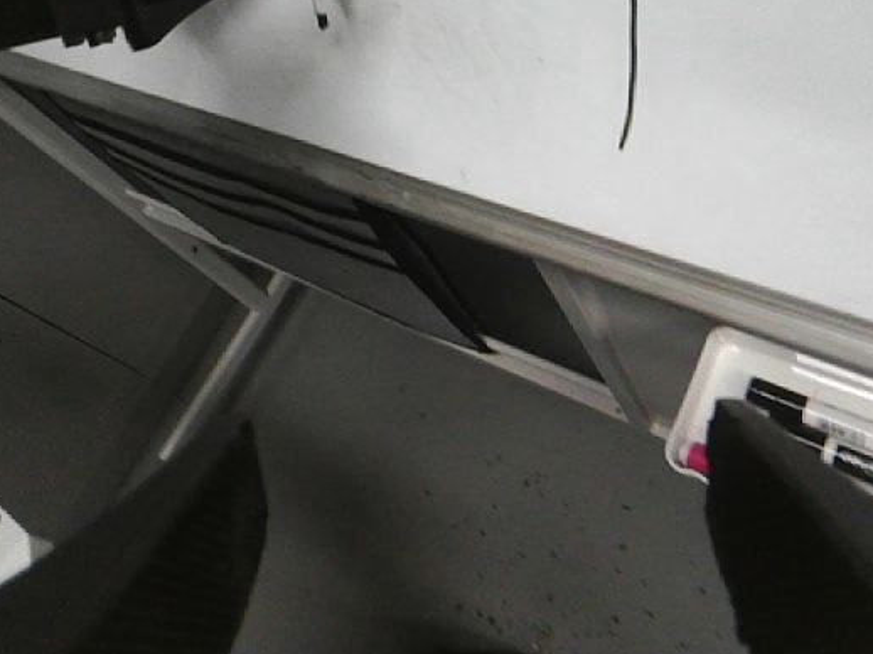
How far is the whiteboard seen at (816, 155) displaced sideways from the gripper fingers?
11.9 centimeters right.
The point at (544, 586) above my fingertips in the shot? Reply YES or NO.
NO.
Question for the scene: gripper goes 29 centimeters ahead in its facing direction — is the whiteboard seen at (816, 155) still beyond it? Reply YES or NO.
NO.
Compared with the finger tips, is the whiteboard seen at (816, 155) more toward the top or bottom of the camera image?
Top.
